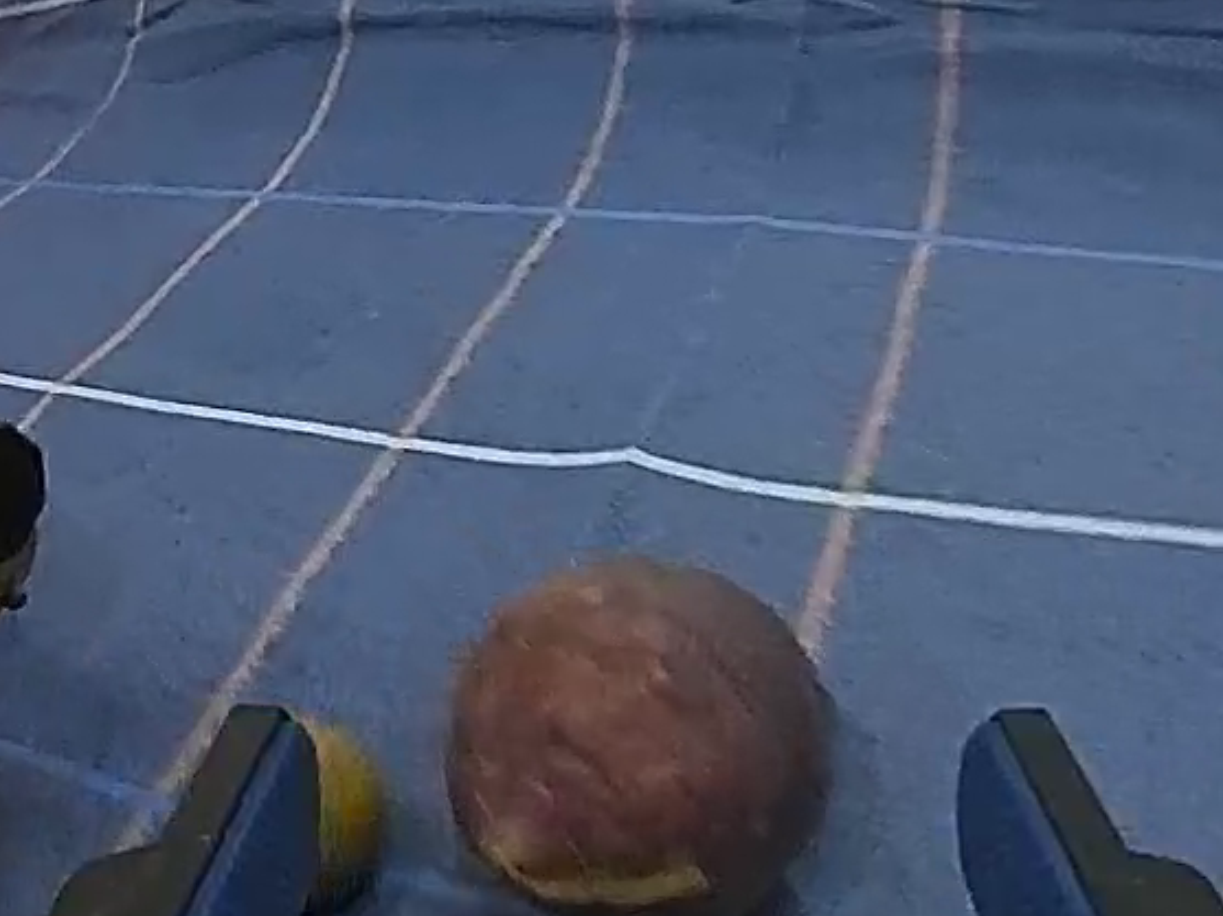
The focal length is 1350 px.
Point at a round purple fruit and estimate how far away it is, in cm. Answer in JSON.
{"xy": [640, 754], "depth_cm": 14.6}
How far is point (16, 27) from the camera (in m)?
0.456
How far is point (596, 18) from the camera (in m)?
0.364
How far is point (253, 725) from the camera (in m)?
0.112
